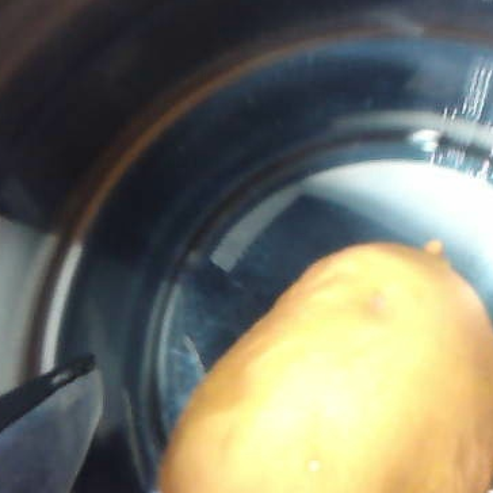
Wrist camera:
### How far from the camera would you say the rounded golden-brown potato near (x=354, y=416) is in cm?
roughly 9.8 cm

### How far left or right should I steer the arm to line up with the rounded golden-brown potato near (x=354, y=416) in cm?
right 0.6 cm

